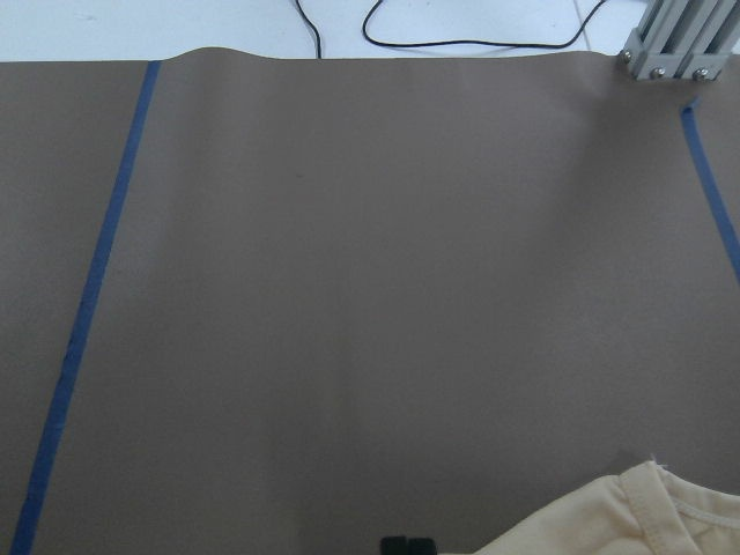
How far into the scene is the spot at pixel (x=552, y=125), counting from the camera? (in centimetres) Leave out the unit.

38.7

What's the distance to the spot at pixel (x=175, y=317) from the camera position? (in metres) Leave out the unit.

0.317

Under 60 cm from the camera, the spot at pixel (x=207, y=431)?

yes

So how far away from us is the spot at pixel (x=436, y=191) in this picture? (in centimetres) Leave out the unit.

36.0

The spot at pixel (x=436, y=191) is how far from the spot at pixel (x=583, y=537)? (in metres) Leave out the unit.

0.217

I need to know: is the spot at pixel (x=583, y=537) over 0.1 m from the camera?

yes

